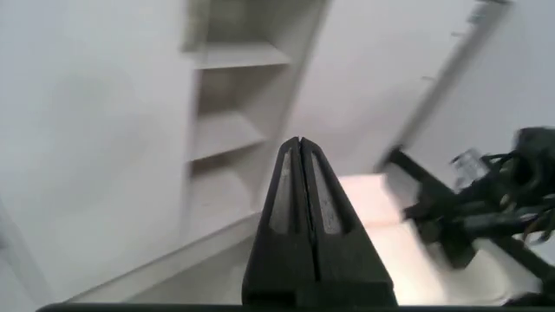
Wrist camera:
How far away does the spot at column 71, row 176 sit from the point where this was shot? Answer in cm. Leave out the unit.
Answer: 30.7
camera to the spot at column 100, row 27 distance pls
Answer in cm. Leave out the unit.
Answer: 25.5
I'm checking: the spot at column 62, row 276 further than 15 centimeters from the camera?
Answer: Yep.
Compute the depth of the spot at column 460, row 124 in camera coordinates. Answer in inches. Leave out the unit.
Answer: 48.9
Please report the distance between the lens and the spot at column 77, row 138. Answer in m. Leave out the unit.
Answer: 0.290
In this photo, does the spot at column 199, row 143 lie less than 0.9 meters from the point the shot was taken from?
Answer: Yep.
